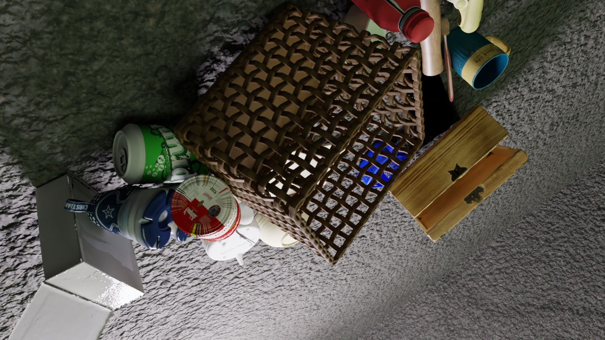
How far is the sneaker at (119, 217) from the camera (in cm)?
69.0
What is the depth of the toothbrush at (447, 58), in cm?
85.2
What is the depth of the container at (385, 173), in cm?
105.3
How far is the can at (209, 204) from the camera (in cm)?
64.9
